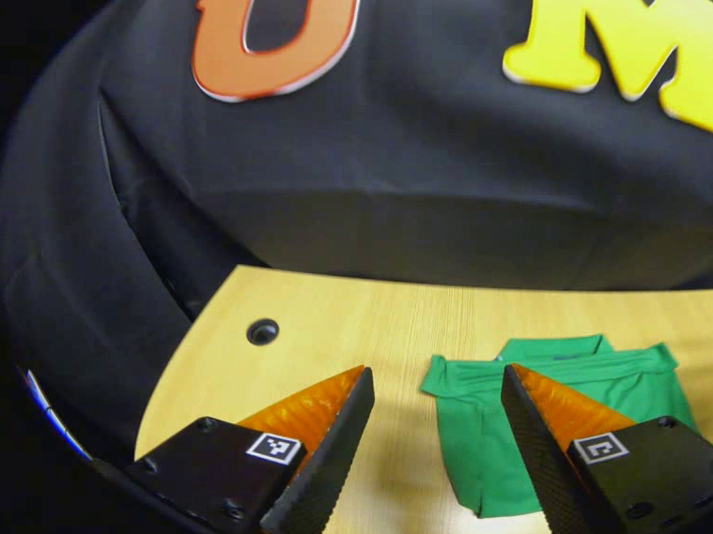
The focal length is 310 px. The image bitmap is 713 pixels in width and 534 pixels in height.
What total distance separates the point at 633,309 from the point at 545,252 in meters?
0.191

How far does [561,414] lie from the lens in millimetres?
83

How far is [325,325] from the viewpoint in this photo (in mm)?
409

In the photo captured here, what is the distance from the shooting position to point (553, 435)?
72 millimetres

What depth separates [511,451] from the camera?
0.213 m

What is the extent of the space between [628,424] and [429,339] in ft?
0.990

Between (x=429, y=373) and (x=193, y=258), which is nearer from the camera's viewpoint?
(x=429, y=373)

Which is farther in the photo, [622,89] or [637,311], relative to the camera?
[637,311]

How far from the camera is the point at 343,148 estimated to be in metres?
0.331

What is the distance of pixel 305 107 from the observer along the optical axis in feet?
1.021

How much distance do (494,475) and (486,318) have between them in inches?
9.10

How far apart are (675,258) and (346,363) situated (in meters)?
0.513

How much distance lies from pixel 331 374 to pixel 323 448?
273 mm

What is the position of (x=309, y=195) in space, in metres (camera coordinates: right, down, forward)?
(-0.065, -0.104, 0.384)

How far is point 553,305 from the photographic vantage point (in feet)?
1.155

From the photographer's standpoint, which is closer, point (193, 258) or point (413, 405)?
point (413, 405)

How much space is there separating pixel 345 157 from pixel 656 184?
380mm

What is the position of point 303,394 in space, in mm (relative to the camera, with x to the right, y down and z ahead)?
(-27, 65, 125)

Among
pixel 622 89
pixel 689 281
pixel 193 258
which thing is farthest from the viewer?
pixel 193 258

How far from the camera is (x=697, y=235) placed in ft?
0.690

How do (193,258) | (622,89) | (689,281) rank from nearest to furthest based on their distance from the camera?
(622,89)
(689,281)
(193,258)

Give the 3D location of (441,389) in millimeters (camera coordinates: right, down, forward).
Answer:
(84, 154, 293)

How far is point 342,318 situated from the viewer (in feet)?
1.358
